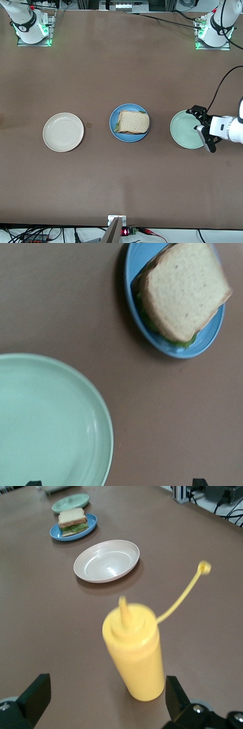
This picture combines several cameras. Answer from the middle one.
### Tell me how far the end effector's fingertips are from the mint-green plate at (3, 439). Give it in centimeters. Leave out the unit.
15.0

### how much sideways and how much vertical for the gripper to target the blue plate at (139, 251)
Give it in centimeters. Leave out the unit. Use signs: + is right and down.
[1.6, -23.3]

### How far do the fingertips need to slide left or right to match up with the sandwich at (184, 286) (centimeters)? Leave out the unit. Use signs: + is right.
7.2

